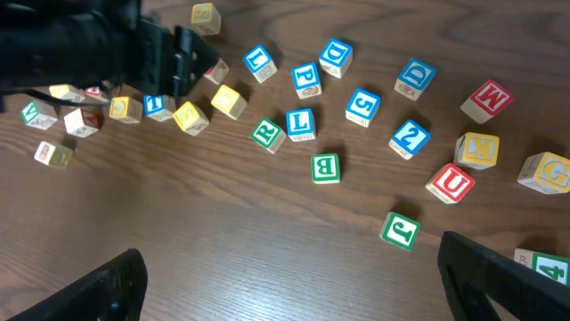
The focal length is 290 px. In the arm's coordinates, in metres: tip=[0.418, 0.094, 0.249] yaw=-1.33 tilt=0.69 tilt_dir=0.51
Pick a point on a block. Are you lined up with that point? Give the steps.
Block: at (545, 172)
Where the gripper would land if lowered vertically: (331, 239)
Offset right in the picture ≈ 0.208 m
Offset up in the picture ≈ 0.065 m
Picture right, in the arm's axes = (cos(yaw), sin(yaw)) = (cos(-1.33), sin(-1.33)) = (0.238, -0.971)
Picture up, in the arm's axes = (-sin(yaw), cos(yaw)) = (0.971, 0.238)
Move = offset right · picture right + offset up · picture up = 0.208 · (0.238, -0.971) + 0.065 · (0.971, 0.238) = (0.113, -0.186) m
New position = tip + move = (0.418, 0.094) + (0.113, -0.186) = (0.531, -0.092) m
Length of the move = √(0.113² + (-0.186)²) = 0.218 m
Lined up (within 0.02 m)? 0.218 ≥ 0.02, so no
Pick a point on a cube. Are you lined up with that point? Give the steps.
Cube: at (419, 72)
Where the gripper would land if lowered vertically: (331, 239)
Offset right in the picture ≈ 0.105 m
Offset up in the picture ≈ 0.180 m
Picture right, in the arm's axes = (cos(yaw), sin(yaw)) = (cos(-1.33), sin(-1.33)) = (0.238, -0.971)
Picture up, in the arm's axes = (-sin(yaw), cos(yaw)) = (0.971, 0.238)
Move = offset right · picture right + offset up · picture up = 0.105 · (0.238, -0.971) + 0.180 · (0.971, 0.238) = (0.200, -0.059) m
New position = tip + move = (0.418, 0.094) + (0.200, -0.059) = (0.618, 0.035) m
Length of the move = √(0.200² + (-0.059)²) = 0.209 m
Lined up (within 0.02 m)? 0.209 ≥ 0.02, so no
